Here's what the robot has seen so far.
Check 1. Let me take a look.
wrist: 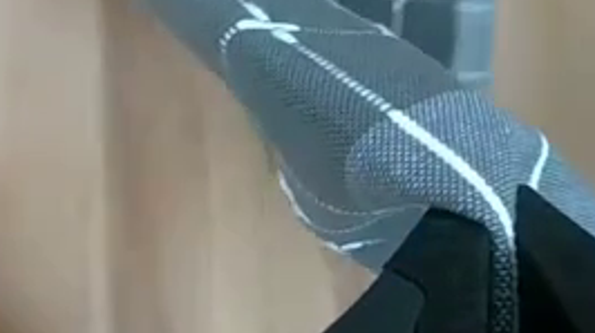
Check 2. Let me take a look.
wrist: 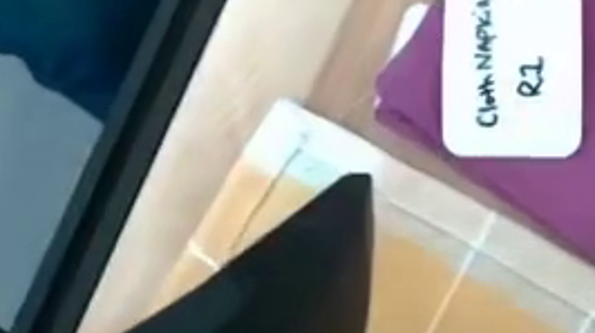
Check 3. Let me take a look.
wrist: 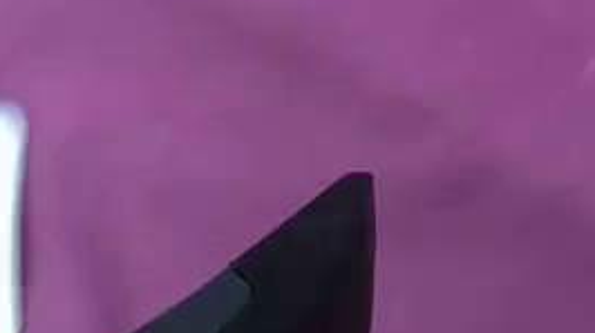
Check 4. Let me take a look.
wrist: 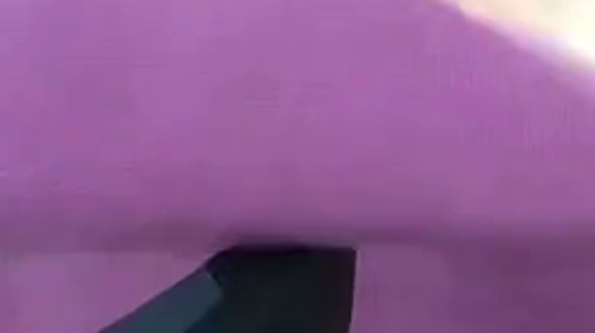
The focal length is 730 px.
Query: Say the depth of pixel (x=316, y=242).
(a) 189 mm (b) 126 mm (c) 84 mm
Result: (c) 84 mm
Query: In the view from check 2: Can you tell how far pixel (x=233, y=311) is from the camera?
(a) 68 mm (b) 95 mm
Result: (a) 68 mm
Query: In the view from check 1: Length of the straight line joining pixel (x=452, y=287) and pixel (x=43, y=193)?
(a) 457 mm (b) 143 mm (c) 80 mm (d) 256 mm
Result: (d) 256 mm
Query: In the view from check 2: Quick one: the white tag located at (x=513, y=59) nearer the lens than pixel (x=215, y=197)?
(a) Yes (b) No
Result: (a) Yes
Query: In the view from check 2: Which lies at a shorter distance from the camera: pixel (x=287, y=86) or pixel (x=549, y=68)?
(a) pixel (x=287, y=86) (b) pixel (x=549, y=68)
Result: (b) pixel (x=549, y=68)
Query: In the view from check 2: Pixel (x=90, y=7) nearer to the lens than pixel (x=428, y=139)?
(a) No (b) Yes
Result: (a) No
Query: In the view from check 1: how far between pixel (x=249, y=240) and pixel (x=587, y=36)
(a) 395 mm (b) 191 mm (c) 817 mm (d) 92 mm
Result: (b) 191 mm
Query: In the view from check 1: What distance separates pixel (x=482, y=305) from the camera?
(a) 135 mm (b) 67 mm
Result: (b) 67 mm
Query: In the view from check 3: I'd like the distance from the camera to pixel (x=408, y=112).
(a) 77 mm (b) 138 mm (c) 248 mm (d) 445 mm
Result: (b) 138 mm
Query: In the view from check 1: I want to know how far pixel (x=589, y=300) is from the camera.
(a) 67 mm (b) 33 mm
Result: (a) 67 mm
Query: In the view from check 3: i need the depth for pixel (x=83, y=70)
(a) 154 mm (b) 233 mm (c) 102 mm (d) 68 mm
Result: (a) 154 mm
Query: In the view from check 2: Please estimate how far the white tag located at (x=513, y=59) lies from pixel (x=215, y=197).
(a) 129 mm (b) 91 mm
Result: (b) 91 mm
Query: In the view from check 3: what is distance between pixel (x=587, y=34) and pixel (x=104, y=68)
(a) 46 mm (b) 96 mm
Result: (b) 96 mm
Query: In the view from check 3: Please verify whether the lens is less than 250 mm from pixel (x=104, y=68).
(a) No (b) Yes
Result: (b) Yes
